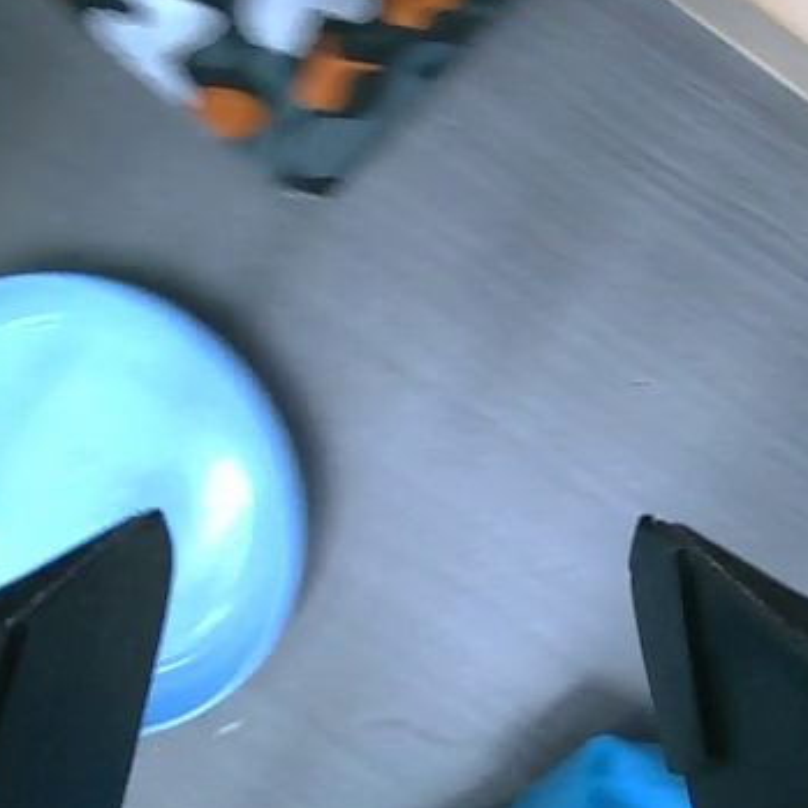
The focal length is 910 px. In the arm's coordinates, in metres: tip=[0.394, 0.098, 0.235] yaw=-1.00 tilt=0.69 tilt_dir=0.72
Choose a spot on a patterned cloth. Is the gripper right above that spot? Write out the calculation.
Patterned cloth: at (288, 5)
Where the gripper would land: (480, 375)
Offset right in the picture ≈ -0.073 m
Offset up in the picture ≈ 0.137 m
Picture right, in the arm's axes = (cos(yaw), sin(yaw)) = (cos(-1.00), sin(-1.00)) = (0.540, -0.841)
Picture up, in the arm's axes = (-sin(yaw), cos(yaw)) = (0.841, 0.540)
Move = offset right · picture right + offset up · picture up = -0.073 · (0.540, -0.841) + 0.137 · (0.841, 0.540) = (0.076, 0.135) m
New position = tip + move = (0.394, 0.098) + (0.076, 0.135) = (0.470, 0.233) m
Distance to move = √(0.076² + 0.135²) = 0.155 m
Lined up (within 0.02 m)? 0.155 ≥ 0.02, so no
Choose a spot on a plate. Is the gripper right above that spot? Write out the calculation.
Plate: at (31, 410)
Where the gripper would land: (480, 375)
Offset right in the picture ≈ -0.188 m
Offset up in the picture ≈ -0.019 m
Picture right, in the arm's axes = (cos(yaw), sin(yaw)) = (cos(-1.00), sin(-1.00)) = (0.540, -0.841)
Picture up, in the arm's axes = (-sin(yaw), cos(yaw)) = (0.841, 0.540)
Move = offset right · picture right + offset up · picture up = -0.188 · (0.540, -0.841) + (-0.019) · (0.841, 0.540) = (-0.117, 0.148) m
New position = tip + move = (0.394, 0.098) + (-0.117, 0.148) = (0.277, 0.246) m
Distance to move = √((-0.117)² + 0.148²) = 0.189 m
Lined up (within 0.02 m)? 0.189 ≥ 0.02, so no
